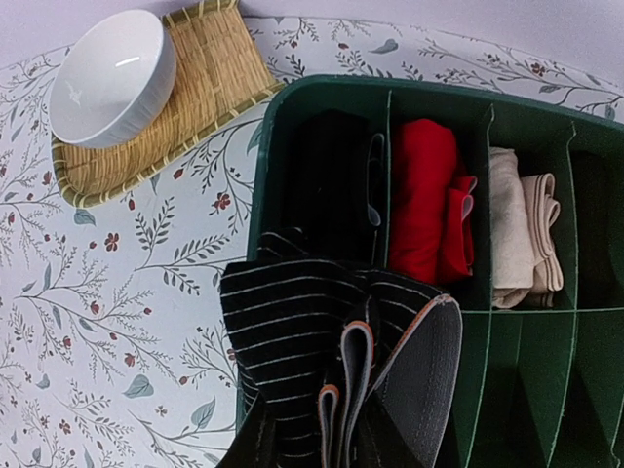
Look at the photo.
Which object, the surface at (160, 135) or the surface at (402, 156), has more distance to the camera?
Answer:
the surface at (160, 135)
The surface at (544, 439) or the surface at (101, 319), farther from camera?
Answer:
the surface at (101, 319)
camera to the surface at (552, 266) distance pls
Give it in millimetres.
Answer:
about 161 mm
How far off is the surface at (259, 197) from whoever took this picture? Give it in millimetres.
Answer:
about 155 mm
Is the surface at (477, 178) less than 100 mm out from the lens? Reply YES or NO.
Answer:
NO
